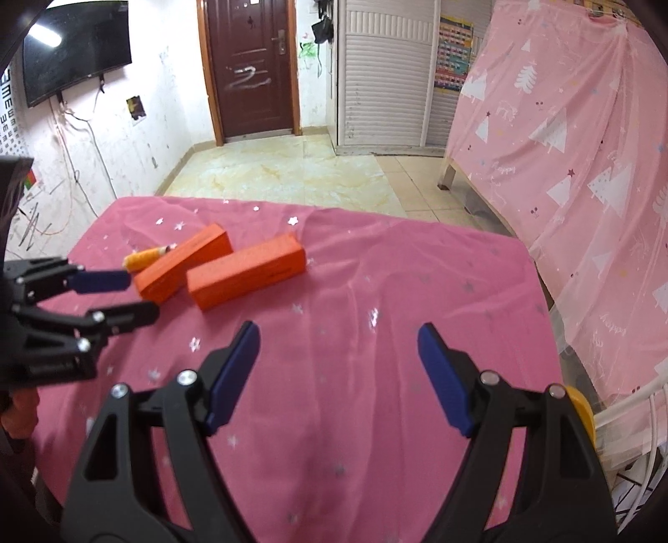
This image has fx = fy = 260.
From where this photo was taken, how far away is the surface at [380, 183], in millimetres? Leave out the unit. 1720
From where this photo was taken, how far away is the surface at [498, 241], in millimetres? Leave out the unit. 231
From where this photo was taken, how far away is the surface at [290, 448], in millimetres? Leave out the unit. 116
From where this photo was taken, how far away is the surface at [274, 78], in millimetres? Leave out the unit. 1945
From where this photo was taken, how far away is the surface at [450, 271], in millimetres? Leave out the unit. 205
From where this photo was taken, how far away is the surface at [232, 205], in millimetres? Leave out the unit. 265
